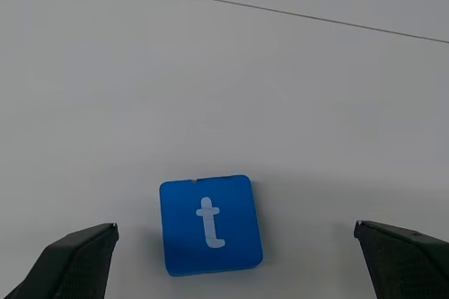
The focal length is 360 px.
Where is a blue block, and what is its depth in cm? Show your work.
Pixel: (210, 231)
Endpoints: (163, 229), (257, 221)
Apparent size = √((257 - 163)² + (229 - 221)²) = 94 px
Actual size ≈ 3.1 cm
Depth = focal length · actual size / apparent size = 360 · 3.1 / 94 = 11.9 cm
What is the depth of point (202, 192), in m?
0.12
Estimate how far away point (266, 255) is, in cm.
12.2
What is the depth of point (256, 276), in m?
0.12
